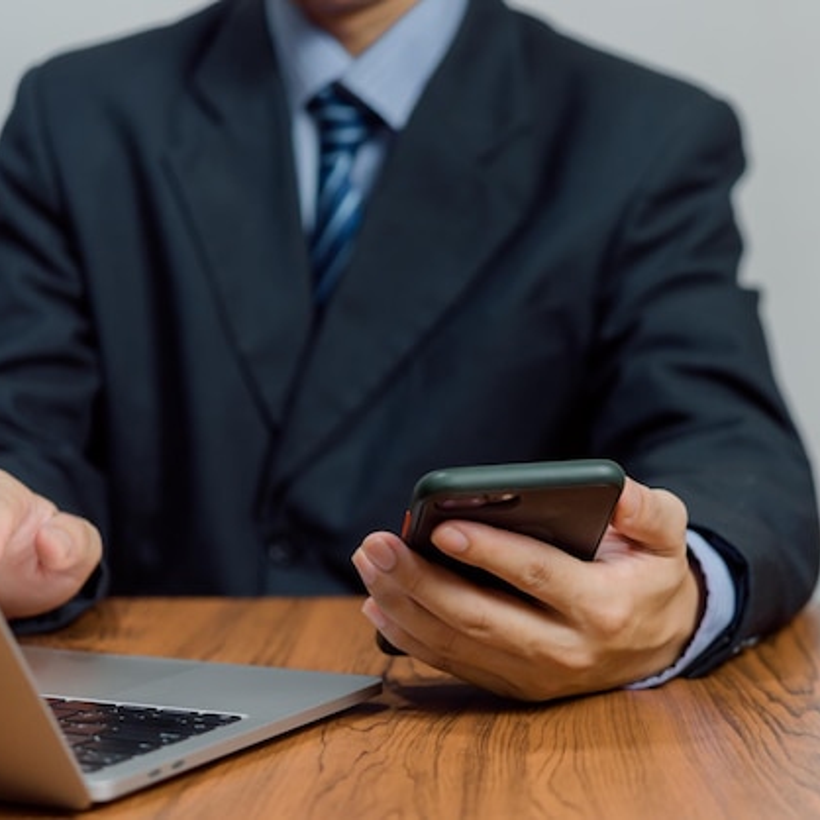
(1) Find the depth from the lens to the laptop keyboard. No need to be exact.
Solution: ~1.0 meters
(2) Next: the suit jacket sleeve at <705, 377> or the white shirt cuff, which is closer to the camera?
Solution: the white shirt cuff
